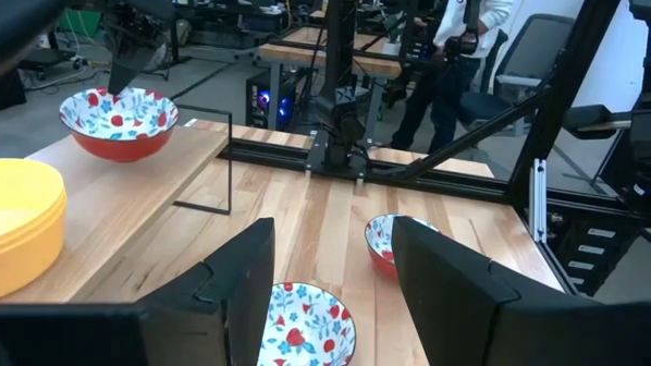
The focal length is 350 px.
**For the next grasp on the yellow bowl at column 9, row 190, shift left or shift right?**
left

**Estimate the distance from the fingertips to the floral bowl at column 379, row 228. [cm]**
around 43.1 centimeters

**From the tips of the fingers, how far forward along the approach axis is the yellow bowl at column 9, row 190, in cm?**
around 16.8 centimeters

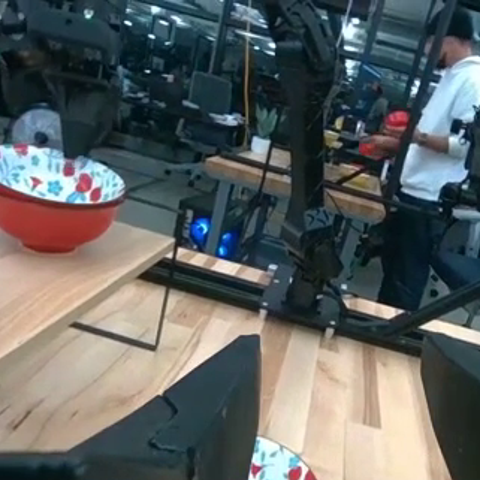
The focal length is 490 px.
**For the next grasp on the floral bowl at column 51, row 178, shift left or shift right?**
left

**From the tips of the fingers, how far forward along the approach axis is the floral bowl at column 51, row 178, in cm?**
around 35.9 centimeters

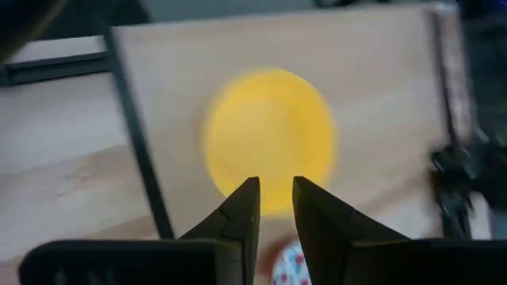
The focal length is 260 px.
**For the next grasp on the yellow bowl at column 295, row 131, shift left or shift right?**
right

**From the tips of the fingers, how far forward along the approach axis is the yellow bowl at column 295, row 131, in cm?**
around 11.6 centimeters

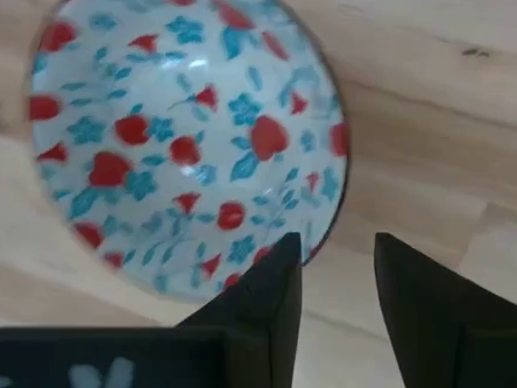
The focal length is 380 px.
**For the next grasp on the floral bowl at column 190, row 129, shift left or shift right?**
left

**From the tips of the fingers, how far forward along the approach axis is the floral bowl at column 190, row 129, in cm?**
around 7.6 centimeters

